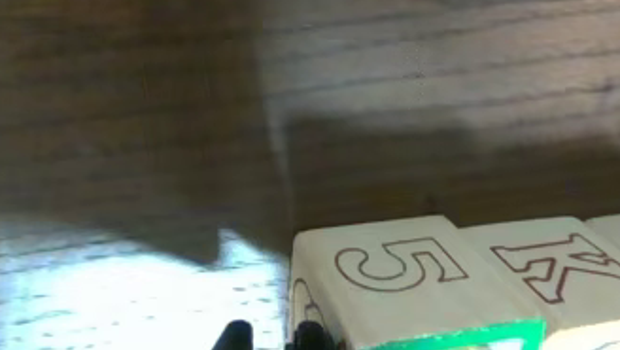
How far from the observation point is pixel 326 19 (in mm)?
93

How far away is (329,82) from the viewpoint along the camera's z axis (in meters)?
0.098

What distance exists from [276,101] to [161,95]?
0.018 metres

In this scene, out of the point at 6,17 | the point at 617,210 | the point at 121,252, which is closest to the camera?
the point at 6,17

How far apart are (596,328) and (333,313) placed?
4.0 centimetres

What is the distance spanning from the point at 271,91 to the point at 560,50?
5.2cm

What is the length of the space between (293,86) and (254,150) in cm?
1.2

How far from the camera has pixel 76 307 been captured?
102mm

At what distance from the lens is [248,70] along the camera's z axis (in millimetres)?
93

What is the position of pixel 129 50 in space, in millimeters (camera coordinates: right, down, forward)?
(-26, -18, 86)

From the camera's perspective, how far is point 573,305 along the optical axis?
3.97 inches

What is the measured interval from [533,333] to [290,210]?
4.2 centimetres

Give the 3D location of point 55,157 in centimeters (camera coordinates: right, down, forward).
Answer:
(-3.8, -0.3, 9.0)

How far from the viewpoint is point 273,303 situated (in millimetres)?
114

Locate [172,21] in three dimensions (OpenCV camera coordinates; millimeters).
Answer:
(-20, -22, 86)

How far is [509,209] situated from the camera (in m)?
0.121

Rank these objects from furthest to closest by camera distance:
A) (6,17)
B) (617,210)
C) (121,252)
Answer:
(617,210) > (121,252) > (6,17)

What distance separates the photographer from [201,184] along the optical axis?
3.89 inches

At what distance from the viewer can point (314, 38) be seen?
9.4cm

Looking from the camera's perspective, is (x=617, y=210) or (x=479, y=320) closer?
(x=479, y=320)

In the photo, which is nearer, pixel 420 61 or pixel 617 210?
pixel 420 61

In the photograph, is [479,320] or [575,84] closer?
[479,320]
